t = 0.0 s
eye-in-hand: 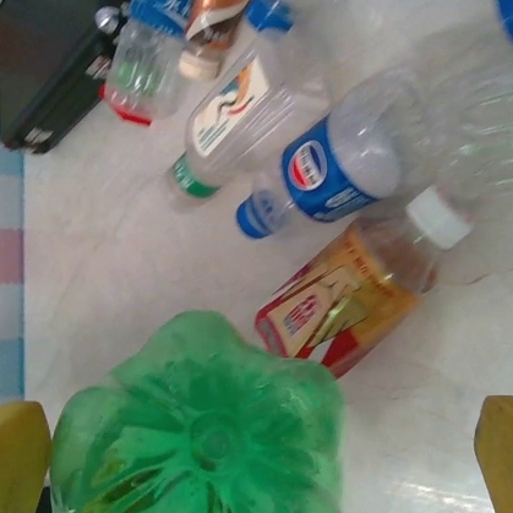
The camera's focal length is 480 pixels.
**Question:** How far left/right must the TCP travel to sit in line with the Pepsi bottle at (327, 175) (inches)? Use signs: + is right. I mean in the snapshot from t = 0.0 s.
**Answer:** 1.5

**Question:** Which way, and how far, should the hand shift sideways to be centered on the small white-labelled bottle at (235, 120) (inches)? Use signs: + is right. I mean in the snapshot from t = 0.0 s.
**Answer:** -0.6

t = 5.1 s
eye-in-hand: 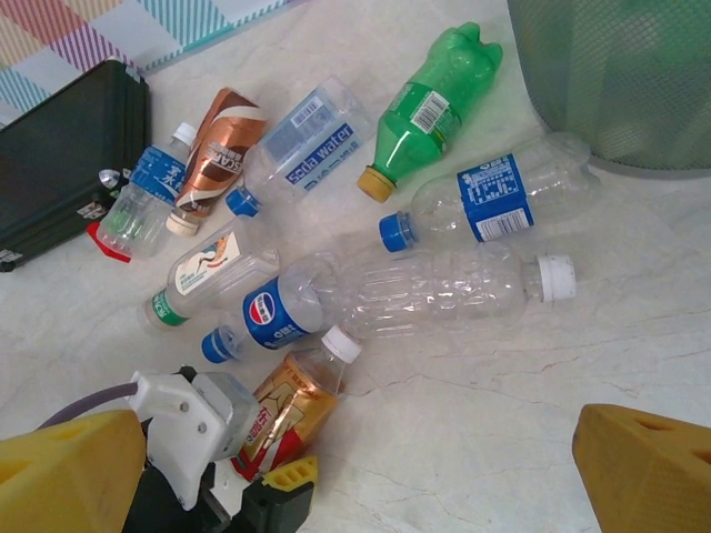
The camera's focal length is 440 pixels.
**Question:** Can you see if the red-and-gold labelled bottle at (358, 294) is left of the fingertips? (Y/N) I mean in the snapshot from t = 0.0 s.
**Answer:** N

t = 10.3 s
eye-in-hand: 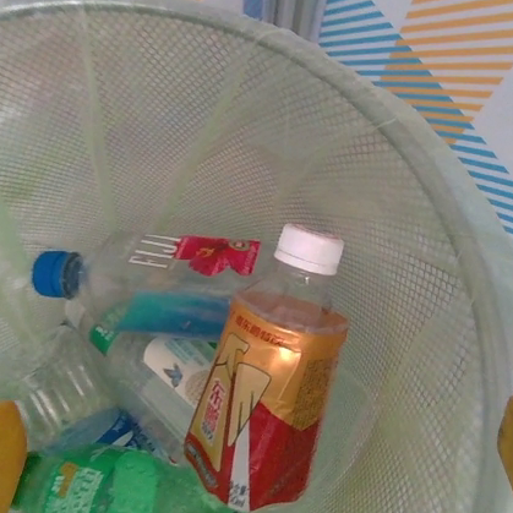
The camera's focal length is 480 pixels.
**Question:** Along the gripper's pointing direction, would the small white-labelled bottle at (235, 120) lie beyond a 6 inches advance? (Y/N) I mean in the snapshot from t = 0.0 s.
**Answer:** Y

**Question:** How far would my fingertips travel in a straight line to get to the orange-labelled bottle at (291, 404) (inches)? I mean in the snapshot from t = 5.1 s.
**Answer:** 9.6

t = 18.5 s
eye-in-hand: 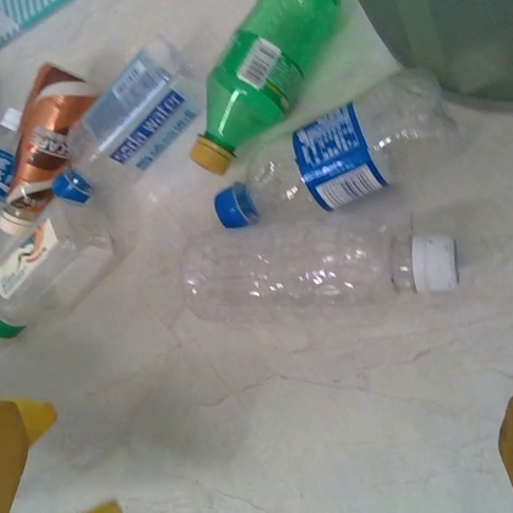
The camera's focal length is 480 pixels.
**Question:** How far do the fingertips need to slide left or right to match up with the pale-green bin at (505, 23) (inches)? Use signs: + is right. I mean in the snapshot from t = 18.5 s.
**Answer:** 4.2

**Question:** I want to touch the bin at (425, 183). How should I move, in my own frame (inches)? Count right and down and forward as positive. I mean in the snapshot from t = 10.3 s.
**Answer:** (2.1, -0.8, 3.3)

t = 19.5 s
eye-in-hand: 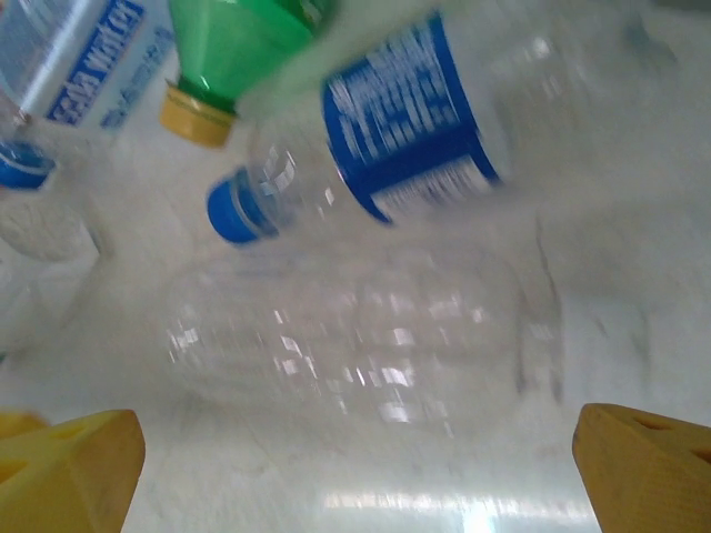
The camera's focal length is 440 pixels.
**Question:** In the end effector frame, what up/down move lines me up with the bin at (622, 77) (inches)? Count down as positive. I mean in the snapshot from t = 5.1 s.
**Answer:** -2.4

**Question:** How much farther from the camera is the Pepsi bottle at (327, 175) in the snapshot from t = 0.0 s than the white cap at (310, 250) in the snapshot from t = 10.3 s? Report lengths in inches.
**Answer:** 1.8

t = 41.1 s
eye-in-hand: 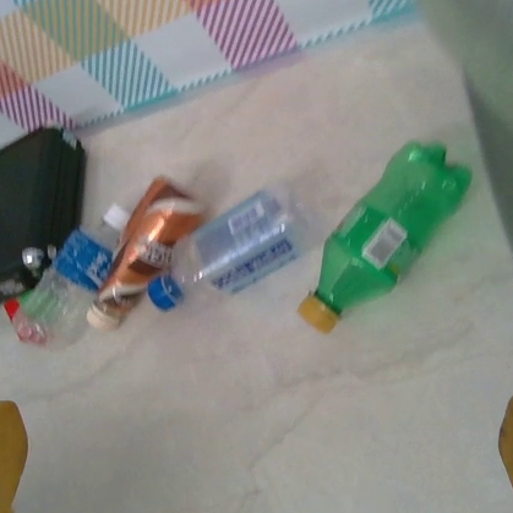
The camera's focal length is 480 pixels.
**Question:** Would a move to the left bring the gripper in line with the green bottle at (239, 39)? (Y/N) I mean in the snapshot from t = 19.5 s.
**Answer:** Y

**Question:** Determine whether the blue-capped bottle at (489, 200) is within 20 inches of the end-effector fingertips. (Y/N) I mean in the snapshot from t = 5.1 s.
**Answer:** Y

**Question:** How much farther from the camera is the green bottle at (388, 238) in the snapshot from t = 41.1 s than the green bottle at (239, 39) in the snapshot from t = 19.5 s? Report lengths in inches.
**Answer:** 6.8

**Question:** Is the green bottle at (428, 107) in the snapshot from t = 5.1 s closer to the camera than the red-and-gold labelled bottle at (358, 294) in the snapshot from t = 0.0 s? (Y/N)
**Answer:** N

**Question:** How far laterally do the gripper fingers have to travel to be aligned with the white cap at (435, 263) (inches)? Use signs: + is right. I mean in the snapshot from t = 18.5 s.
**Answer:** 3.6

